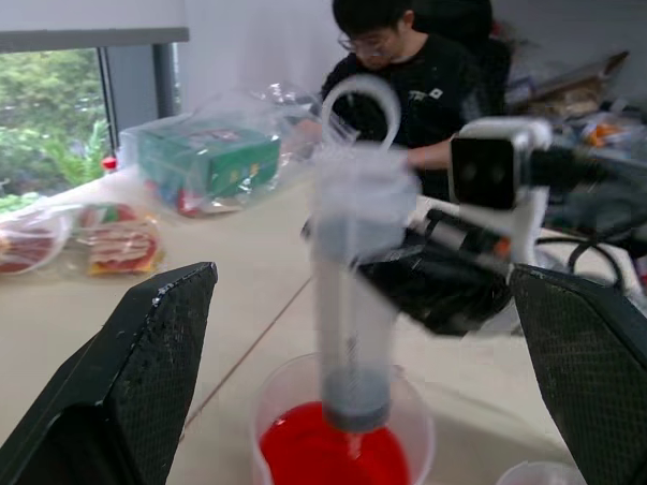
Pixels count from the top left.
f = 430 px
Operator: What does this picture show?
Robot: A large clear syringe is held over a cup of red liquid on a pale table, with a robotic arm and a person in the background.
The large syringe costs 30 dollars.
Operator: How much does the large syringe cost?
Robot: 30 dollars
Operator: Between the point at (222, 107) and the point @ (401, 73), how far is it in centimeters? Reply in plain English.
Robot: Straight line: 67.2 centimeters.
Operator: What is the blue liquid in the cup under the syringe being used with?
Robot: The liquid in the cup is red, not blue.
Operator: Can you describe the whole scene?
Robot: A pale tabletop holds a cup of red liquid, with a large clear syringe upright above it and a second robotic gripper behind it. Plastic-wrapped items, including a green box, sit further back on the left near a window with greenery outside. A person in glasses and a black top is looking down at the back of the table.
